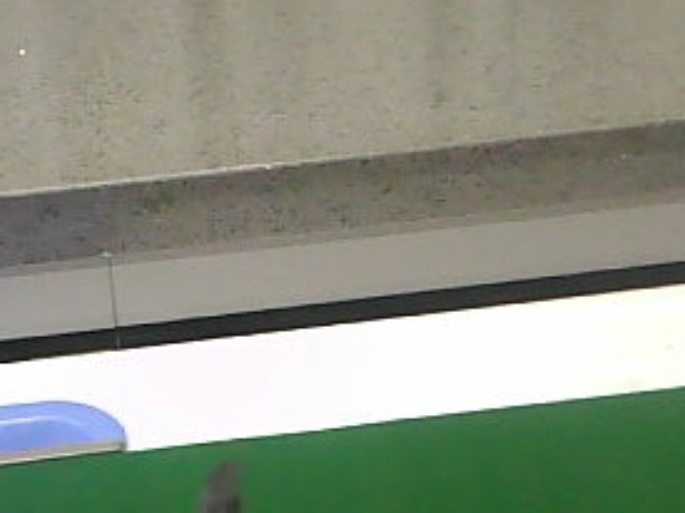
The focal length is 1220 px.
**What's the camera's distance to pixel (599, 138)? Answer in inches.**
The depth is 23.5in.

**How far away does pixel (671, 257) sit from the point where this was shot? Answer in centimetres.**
Looks like 64.5cm.

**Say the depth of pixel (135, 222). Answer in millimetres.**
Close to 572mm.

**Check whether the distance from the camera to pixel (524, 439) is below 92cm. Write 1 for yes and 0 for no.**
1

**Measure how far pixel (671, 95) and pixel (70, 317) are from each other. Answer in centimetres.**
Looks like 30.8cm.

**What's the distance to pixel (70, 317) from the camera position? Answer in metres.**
Its depth is about 0.595m.

